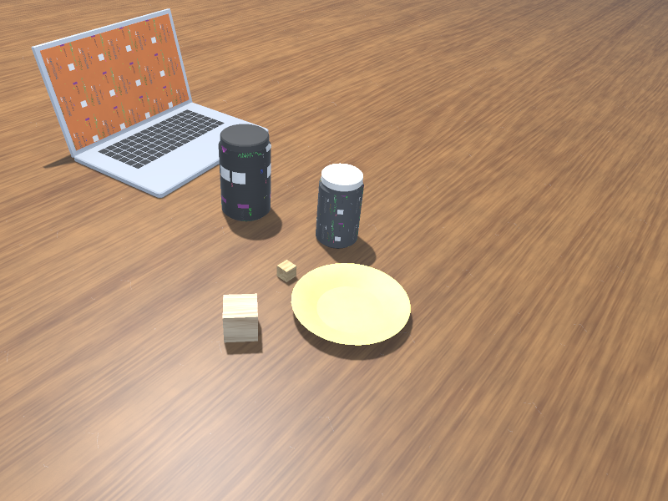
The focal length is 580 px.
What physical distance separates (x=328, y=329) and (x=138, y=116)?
2.392 ft

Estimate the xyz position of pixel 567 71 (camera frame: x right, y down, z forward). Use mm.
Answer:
(732, -561, 1804)

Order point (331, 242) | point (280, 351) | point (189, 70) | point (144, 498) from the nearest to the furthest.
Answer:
point (144, 498), point (280, 351), point (331, 242), point (189, 70)

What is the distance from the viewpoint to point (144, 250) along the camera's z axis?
949mm

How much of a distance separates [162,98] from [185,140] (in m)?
0.15

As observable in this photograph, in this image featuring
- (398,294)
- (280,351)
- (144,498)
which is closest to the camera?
(144,498)

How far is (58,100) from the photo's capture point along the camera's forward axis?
1.09 meters

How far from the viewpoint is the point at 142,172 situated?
3.667 ft

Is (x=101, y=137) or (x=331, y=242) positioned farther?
(x=101, y=137)

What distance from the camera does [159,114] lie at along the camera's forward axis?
1309 mm

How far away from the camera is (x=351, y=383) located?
761 millimetres

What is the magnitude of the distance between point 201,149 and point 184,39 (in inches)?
28.90

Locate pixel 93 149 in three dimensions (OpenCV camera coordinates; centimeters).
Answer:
(-49.0, -20.7, 117.5)

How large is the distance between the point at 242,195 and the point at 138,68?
0.47 meters

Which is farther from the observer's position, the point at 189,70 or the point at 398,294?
the point at 189,70

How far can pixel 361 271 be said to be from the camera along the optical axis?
92.2 centimetres

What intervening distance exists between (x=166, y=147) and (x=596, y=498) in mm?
984

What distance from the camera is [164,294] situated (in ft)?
2.85

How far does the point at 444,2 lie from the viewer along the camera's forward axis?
2366mm

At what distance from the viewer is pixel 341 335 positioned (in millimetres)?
816

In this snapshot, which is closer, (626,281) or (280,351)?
(280,351)

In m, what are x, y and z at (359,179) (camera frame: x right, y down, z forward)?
(0.041, -0.115, 0.925)

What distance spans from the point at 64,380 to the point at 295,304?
0.32 m
